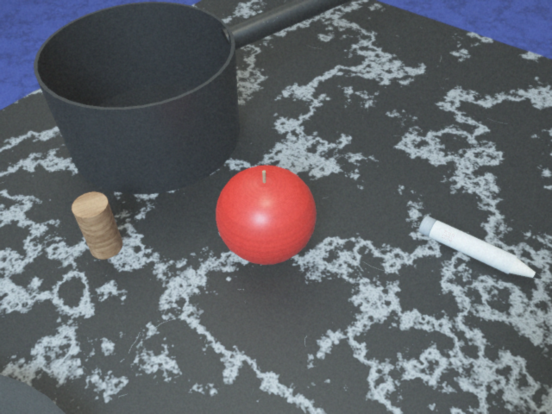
Hey, which is nearer the camera, the pot at 147,72 or the spot at pixel 130,299? Return JSON.
Answer:
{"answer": "spot at pixel 130,299"}
So is the cylinder at 97,224 further from the camera than 20 cm, would you say? Return JSON.
Answer:
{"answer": true}
how far is the marker at 475,247 from the spot at pixel 385,387 in real life
(Unit: cm) Return JSON.
Answer:
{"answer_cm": 13.3}
If I drew a straight line from the pot at 147,72 to the cylinder at 97,224, how long would it be in cm? Return JSON.
Answer:
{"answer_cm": 23.1}
